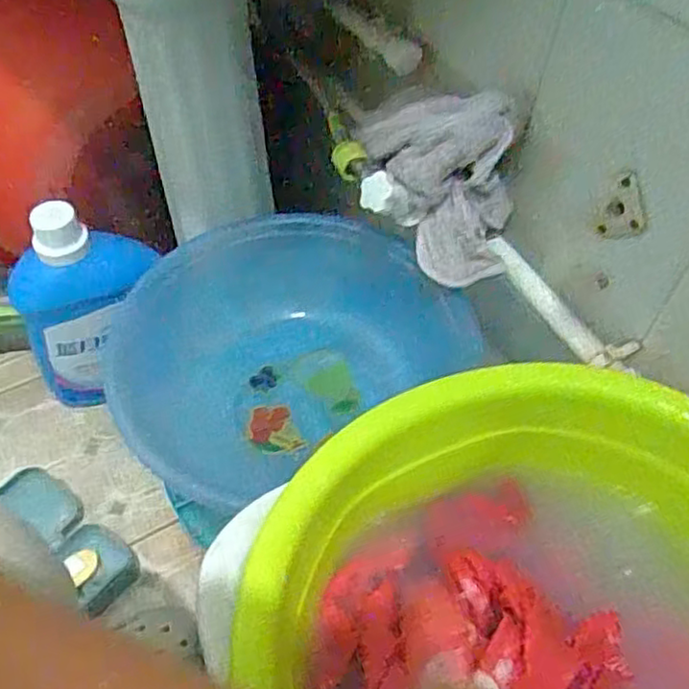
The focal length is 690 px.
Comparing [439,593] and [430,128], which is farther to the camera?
[430,128]

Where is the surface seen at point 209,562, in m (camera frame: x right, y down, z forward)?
(-0.080, 0.129, 0.407)

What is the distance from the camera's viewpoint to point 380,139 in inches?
25.03

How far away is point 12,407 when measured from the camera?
0.943m

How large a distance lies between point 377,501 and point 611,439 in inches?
6.01

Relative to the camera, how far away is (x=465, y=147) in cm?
57.4

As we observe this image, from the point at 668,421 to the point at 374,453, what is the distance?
0.181 meters

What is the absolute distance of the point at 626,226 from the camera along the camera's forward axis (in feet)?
1.856

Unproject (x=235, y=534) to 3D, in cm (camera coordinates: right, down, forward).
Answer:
(-6.5, 11.4, 41.4)

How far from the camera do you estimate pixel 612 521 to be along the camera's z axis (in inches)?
17.17

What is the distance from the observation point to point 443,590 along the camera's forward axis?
40.5cm

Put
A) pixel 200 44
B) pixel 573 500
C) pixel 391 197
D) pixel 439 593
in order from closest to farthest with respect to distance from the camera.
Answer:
pixel 439 593 < pixel 573 500 < pixel 391 197 < pixel 200 44

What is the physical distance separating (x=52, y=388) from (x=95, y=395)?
0.207 ft

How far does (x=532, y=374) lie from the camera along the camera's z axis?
0.434m

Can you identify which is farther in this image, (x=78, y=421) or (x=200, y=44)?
(x=78, y=421)

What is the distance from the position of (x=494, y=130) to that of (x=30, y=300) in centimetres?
56.0

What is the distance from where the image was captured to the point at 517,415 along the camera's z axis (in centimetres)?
44.3

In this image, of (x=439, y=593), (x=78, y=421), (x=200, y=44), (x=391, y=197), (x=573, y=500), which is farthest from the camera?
(x=78, y=421)

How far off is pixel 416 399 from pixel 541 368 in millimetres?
84

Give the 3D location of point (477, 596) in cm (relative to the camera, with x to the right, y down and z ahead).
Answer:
(7.8, 14.7, 40.2)

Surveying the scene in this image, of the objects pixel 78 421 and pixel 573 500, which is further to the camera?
pixel 78 421

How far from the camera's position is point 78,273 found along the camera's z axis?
2.615 feet

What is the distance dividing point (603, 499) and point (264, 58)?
1.854ft
